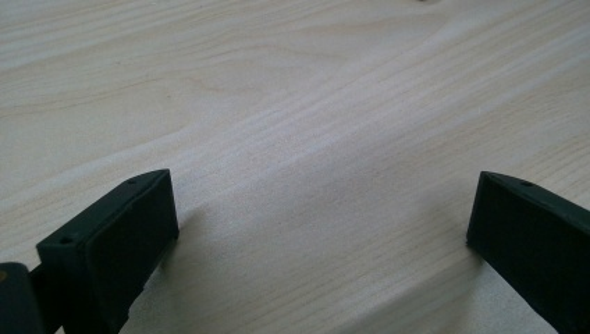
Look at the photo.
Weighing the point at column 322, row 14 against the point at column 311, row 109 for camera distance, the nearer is the point at column 311, row 109.
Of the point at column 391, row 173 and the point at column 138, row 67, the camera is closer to the point at column 391, row 173.
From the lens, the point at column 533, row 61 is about 13.0 cm away.
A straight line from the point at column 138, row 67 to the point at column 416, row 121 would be 11.8 cm long.
